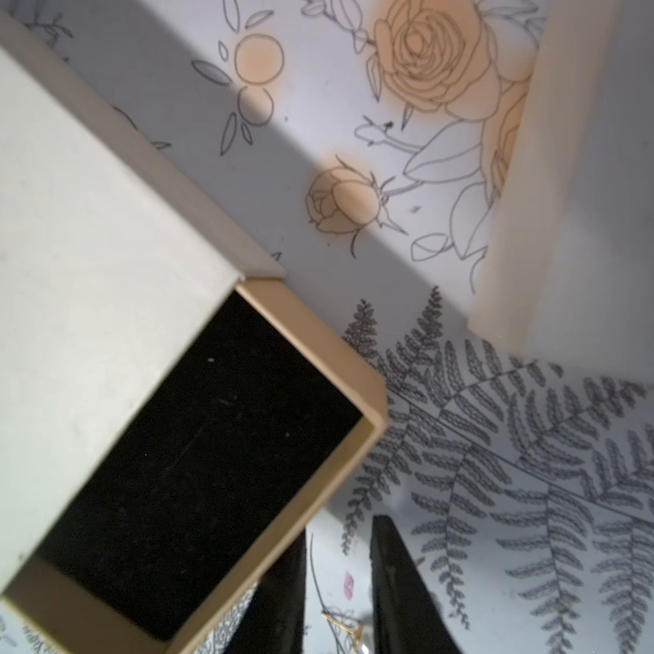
The end effector points straight at the tiny gold earring at pixel 341,623 after shifting 0.1 cm right and 4.1 cm down.
